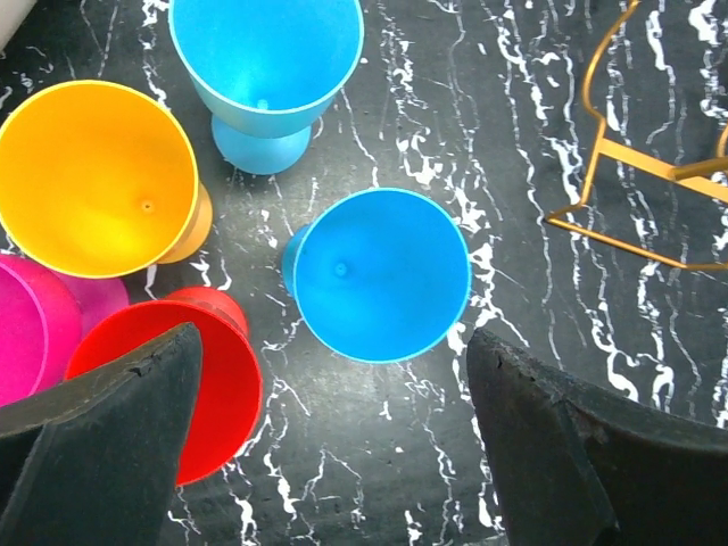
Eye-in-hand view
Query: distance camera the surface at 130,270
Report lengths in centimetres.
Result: 20.5 cm
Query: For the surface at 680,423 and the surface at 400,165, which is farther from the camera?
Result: the surface at 400,165
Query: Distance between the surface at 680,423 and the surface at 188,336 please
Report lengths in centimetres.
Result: 11.4 cm
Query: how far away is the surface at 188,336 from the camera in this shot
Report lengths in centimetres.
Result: 13.5 cm
